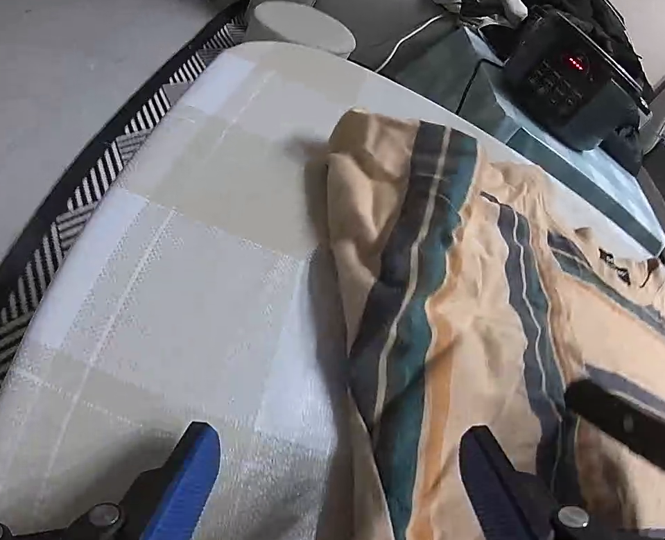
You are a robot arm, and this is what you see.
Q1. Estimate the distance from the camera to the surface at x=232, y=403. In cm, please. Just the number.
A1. 13.8

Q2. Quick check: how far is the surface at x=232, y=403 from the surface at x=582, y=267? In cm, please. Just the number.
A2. 28.4

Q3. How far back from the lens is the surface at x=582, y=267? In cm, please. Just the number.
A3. 29.3

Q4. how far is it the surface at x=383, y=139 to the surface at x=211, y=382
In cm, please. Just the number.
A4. 16.0

